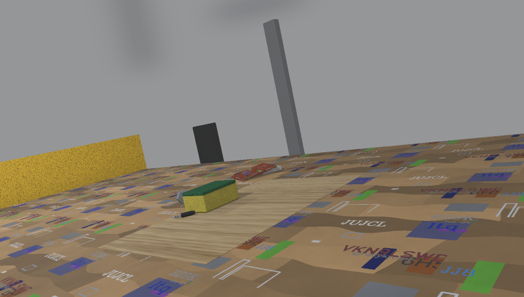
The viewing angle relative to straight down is 85°.
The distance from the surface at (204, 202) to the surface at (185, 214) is 4.1 centimeters.
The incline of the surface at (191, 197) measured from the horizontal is 89°.
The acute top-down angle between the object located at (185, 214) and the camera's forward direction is 81°.
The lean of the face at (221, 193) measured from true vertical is 1°.
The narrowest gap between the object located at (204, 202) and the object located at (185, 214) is 0.5 centimeters.
